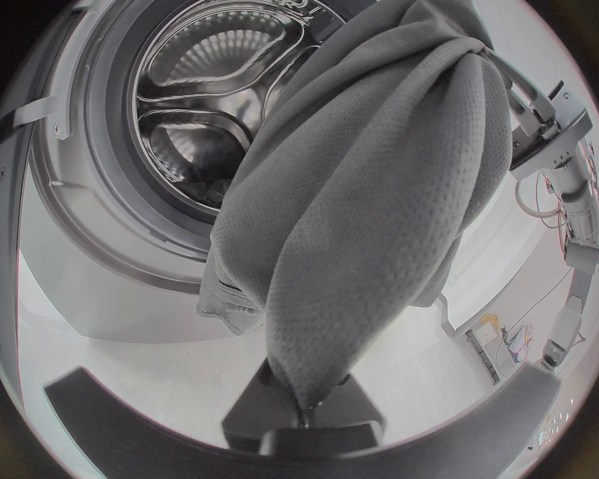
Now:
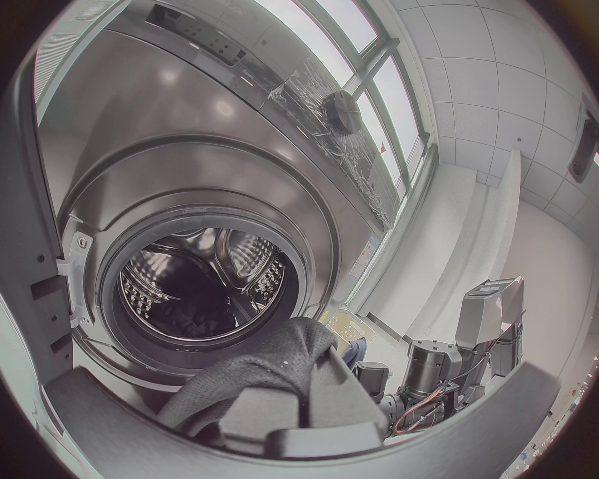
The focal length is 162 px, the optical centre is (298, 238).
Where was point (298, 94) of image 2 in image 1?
out of view
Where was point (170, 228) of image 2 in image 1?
moved
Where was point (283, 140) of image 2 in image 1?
out of view
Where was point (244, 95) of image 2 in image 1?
out of view
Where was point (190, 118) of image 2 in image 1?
out of view
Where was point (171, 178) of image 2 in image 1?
out of view
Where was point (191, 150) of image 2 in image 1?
out of view
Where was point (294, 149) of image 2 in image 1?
out of view
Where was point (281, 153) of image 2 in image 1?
out of view
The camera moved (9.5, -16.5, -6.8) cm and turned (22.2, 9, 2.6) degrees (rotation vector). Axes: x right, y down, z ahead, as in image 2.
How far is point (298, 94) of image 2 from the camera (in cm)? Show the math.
In image 1: out of view, so can't triangulate
Estimated depth: about 13.2 cm
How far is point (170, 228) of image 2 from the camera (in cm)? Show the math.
In image 1: it moved, so can't triangulate
Estimated depth: about 13.1 cm
